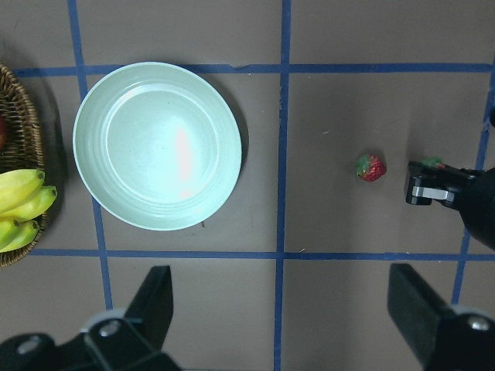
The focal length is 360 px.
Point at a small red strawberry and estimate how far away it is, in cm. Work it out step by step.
Location: (370, 168)
Opposite edges: (360, 157), (378, 178)
Size in pixels = √((378 - 360)² + (178 - 157)²) = 28 px
True size ≈ 3.1 cm
Distance from the camera = focal length × true size / size in pixels = 360 × 3.1 / 28 = 39.9 cm
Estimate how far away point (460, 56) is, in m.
0.405
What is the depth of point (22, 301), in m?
0.515
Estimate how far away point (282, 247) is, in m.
0.477
